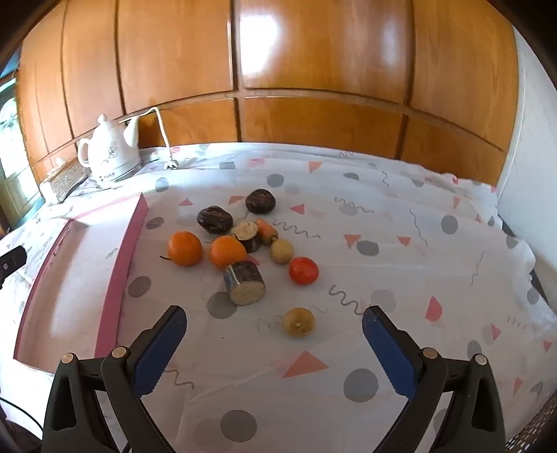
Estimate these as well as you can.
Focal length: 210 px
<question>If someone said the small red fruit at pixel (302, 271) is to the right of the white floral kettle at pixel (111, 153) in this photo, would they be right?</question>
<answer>Yes.</answer>
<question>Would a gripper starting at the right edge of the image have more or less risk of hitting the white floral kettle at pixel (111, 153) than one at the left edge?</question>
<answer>Less.</answer>
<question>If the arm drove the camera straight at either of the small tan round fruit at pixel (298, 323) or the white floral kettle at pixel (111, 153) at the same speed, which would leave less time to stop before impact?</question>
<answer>The small tan round fruit.</answer>
